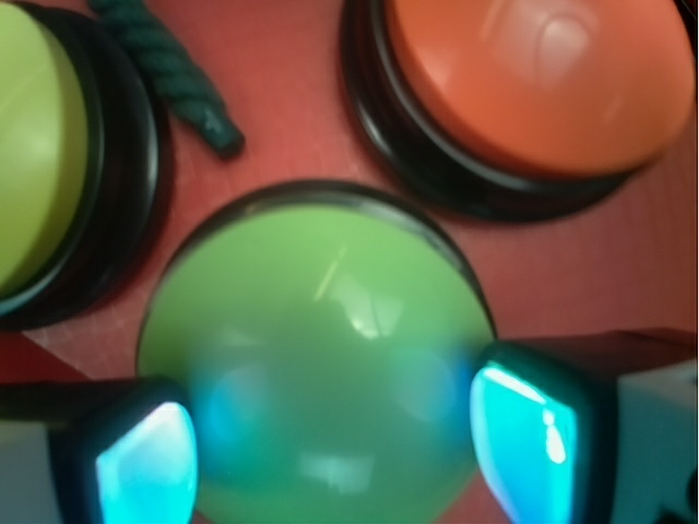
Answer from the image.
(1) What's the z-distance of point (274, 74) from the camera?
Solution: 9.3 cm
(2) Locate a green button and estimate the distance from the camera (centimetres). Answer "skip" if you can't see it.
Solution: (317, 328), 6.4 cm
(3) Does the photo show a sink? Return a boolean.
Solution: False
